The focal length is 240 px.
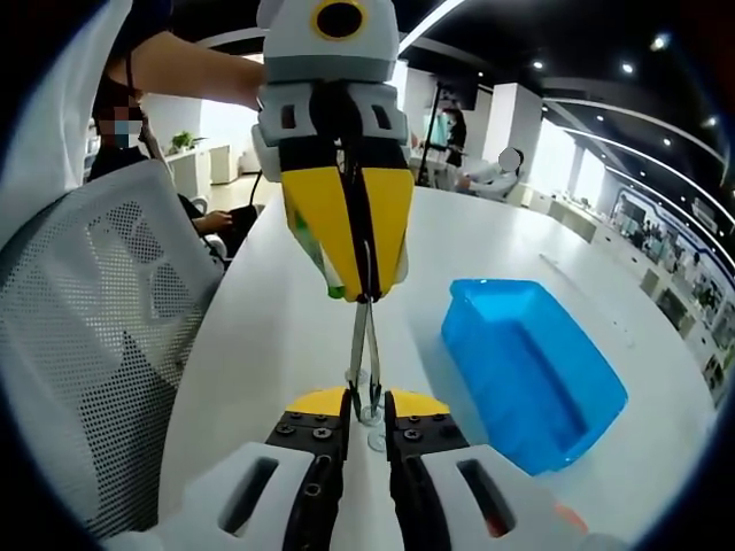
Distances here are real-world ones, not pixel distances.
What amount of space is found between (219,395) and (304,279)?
0.510 feet

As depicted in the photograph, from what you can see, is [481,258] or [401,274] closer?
[401,274]

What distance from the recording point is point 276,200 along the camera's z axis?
488 mm

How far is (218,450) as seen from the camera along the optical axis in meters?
0.10

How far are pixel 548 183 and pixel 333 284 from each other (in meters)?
5.41

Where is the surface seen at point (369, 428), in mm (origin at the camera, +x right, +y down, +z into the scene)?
(0, 94, 134)

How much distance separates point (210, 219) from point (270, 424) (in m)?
0.79

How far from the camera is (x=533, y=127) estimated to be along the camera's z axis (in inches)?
113.42

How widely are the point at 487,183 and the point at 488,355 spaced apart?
7.699 feet

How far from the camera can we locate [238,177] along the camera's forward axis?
3.77 m

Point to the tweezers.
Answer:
(358, 340)

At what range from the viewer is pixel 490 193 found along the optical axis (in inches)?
76.13

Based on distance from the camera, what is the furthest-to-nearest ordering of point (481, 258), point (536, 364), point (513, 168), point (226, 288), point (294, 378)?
1. point (513, 168)
2. point (481, 258)
3. point (226, 288)
4. point (536, 364)
5. point (294, 378)

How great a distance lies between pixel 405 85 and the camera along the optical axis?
10.337ft

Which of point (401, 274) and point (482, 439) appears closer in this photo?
point (401, 274)

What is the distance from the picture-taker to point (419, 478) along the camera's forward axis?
0.153 ft

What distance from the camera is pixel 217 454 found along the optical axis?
9.7cm

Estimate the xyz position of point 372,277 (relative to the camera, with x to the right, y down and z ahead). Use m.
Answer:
(0.001, -0.001, 0.076)
